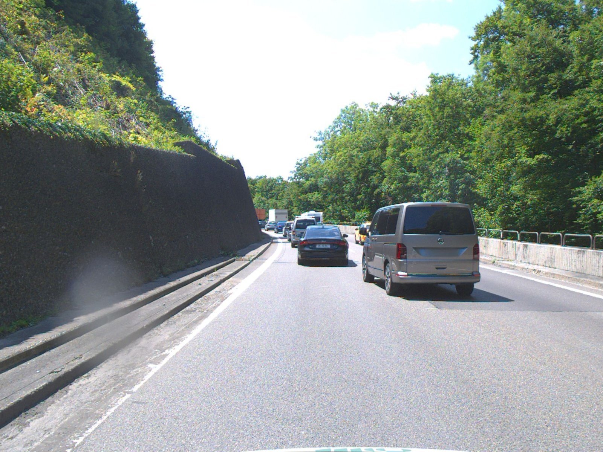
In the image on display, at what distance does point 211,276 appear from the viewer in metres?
16.1

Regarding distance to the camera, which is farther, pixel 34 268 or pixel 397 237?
pixel 397 237

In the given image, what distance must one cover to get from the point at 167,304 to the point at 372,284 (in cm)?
619

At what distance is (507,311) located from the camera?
35.0 feet

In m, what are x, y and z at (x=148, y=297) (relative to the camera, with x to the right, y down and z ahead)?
(-2.67, 1.20, 10.81)

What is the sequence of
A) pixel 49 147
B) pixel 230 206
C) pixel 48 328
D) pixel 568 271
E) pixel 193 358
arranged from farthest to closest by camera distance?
pixel 230 206 → pixel 568 271 → pixel 49 147 → pixel 48 328 → pixel 193 358

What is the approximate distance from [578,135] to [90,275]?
91.4 feet

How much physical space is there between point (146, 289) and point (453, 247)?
6.00 metres

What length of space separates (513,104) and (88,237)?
25.6 meters

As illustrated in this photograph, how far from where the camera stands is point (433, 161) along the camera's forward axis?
5224 cm

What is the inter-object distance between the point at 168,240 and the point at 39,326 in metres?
8.55

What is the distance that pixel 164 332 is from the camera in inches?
334

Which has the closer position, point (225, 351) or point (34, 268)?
point (225, 351)

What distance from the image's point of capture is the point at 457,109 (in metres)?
50.1

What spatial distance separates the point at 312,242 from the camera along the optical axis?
69.9 feet

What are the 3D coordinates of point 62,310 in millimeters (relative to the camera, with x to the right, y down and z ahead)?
(-3327, 1128, 8676)

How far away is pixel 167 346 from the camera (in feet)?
24.6

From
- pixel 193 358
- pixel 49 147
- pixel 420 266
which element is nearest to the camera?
pixel 193 358

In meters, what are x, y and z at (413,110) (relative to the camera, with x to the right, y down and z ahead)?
(11.68, -11.53, 62.89)

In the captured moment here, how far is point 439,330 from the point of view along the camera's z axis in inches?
341

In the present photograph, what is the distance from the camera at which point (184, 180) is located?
67.7ft

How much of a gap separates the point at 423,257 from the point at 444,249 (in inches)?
19.6

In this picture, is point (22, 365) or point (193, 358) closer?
point (22, 365)
